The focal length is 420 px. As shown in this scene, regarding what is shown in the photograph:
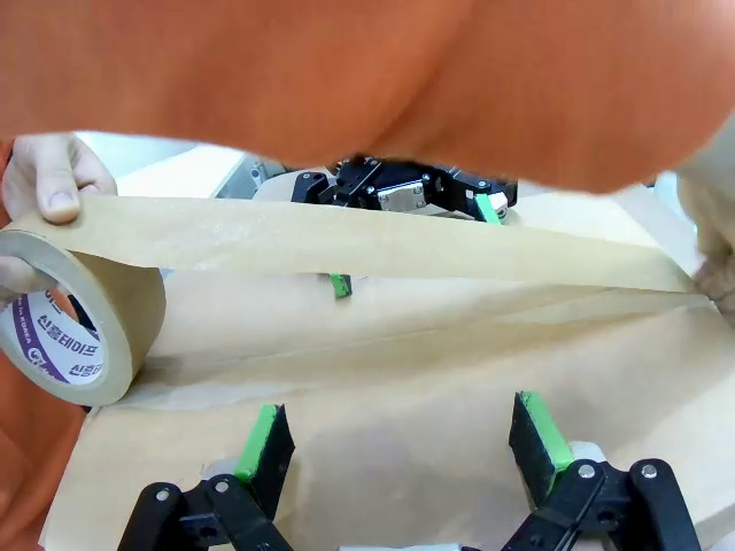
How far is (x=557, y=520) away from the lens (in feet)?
0.238

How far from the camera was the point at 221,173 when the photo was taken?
89.0 cm

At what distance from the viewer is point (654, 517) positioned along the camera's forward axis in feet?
0.211

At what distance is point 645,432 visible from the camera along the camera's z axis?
12.4cm

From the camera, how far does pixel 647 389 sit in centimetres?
13.8

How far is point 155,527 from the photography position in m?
0.079

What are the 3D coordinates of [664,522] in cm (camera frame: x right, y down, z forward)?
(6.4, 5.2, 6.2)

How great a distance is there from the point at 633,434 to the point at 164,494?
15.6 centimetres

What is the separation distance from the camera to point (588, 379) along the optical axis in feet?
0.501

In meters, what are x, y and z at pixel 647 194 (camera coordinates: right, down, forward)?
(0.360, -0.112, 0.444)

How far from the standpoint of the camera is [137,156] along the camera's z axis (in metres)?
1.574

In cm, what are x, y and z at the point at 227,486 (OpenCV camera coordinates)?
(-3.6, 5.3, 9.5)

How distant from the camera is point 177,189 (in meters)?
0.889
